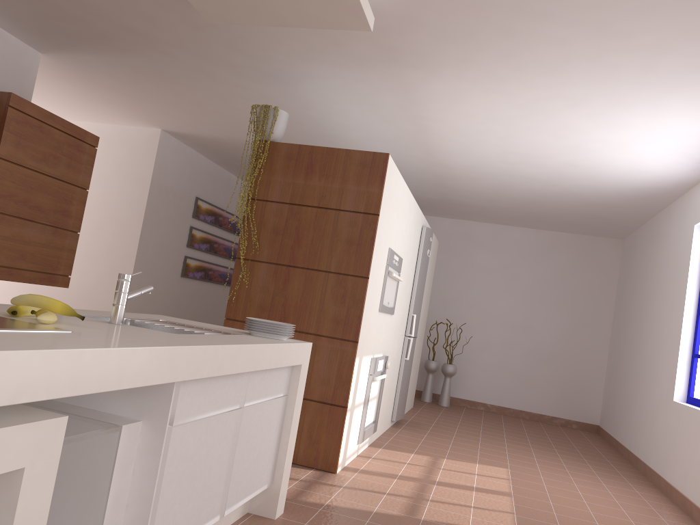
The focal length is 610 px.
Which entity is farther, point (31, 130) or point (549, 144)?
point (549, 144)

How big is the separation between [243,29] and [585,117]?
2273mm

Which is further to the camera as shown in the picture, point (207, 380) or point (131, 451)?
point (207, 380)

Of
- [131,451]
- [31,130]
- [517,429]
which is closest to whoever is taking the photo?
[131,451]

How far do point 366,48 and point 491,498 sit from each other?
2.79 meters

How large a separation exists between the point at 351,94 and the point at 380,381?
214 cm

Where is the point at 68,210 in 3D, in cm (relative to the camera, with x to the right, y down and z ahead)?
(-210, -39, 453)

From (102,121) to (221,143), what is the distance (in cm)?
124

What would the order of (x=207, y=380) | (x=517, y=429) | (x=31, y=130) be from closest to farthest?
1. (x=207, y=380)
2. (x=31, y=130)
3. (x=517, y=429)

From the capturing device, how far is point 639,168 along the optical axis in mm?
4873

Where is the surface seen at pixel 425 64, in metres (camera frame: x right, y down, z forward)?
(0.45, -1.18, 3.61)

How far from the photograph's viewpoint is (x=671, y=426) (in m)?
4.78

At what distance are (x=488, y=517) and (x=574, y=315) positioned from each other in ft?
16.9

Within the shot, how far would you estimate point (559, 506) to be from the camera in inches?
148

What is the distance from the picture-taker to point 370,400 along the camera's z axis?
435 cm

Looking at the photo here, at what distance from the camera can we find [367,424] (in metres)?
4.38

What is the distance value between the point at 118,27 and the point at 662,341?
5.02 metres

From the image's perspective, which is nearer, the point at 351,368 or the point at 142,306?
the point at 351,368

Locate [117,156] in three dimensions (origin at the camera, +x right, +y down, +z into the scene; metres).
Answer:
(-2.40, -1.09, 6.27)

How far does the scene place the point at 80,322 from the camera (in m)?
1.86

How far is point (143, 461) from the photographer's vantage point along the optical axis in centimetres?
177

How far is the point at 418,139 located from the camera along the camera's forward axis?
5.10 meters

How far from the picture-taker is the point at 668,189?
17.4 ft
